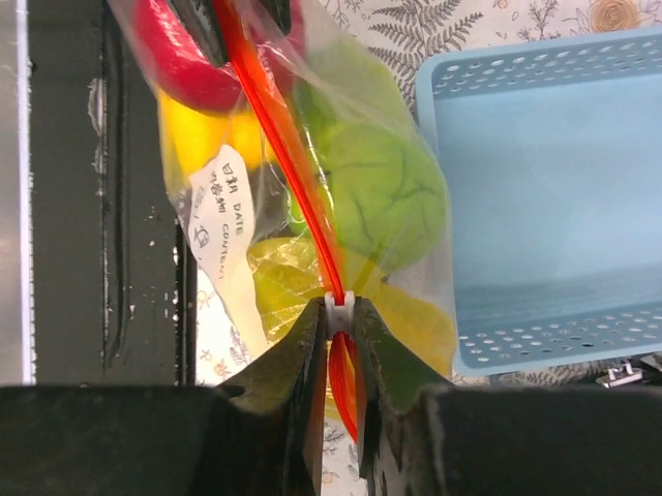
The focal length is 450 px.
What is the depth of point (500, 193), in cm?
37.2
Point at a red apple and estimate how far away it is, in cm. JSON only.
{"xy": [203, 87], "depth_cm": 16.7}
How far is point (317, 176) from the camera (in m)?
0.154
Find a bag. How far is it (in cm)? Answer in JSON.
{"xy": [340, 209], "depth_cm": 15.6}
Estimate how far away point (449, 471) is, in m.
0.032
